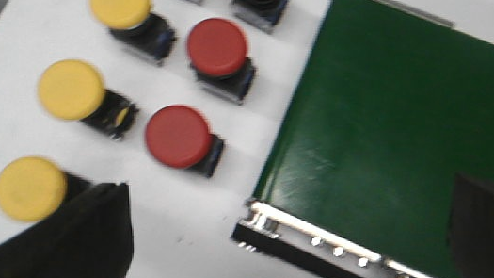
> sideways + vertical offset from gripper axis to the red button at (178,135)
left by 0.062 m, then down by 0.038 m
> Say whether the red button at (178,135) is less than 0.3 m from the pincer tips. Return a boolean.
true
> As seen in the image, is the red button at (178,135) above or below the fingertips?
above
